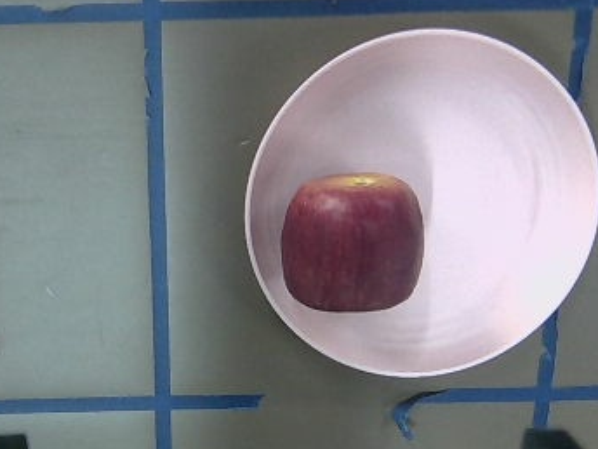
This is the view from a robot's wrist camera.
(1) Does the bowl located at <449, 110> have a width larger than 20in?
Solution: No.
